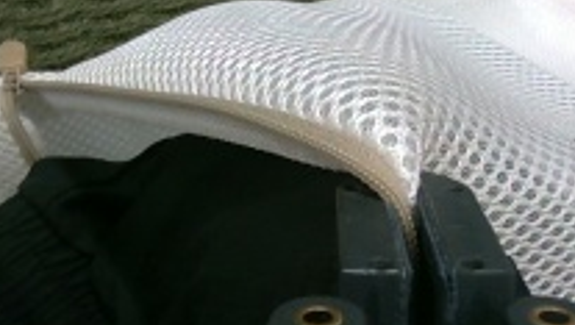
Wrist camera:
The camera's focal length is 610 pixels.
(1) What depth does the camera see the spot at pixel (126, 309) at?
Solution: 17.3 cm
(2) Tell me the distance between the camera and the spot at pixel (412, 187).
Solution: 10.5 cm
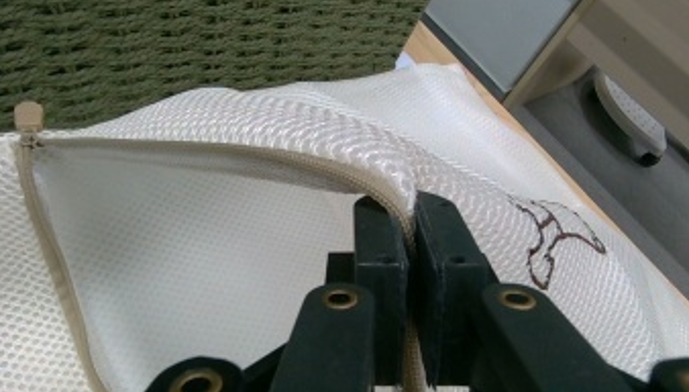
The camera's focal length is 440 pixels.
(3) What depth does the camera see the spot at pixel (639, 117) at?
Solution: 158.0 cm
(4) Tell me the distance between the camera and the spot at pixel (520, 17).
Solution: 132.4 cm
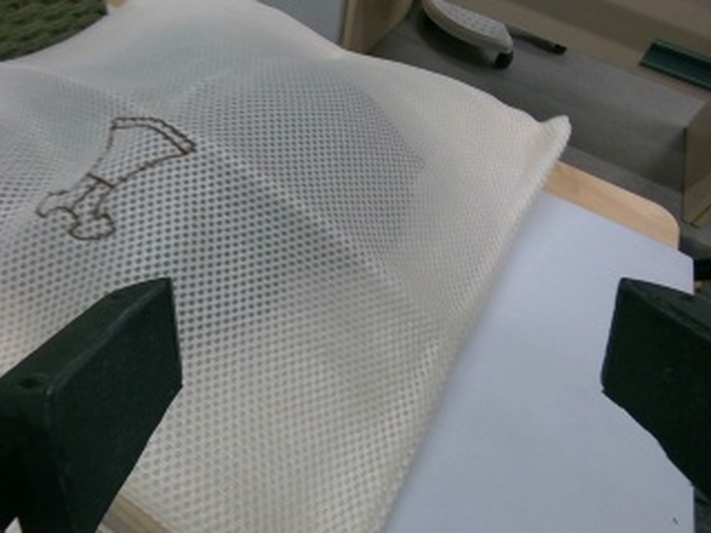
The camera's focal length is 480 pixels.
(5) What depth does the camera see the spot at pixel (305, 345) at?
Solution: 22.5 cm
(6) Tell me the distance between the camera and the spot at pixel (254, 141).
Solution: 25.1 cm
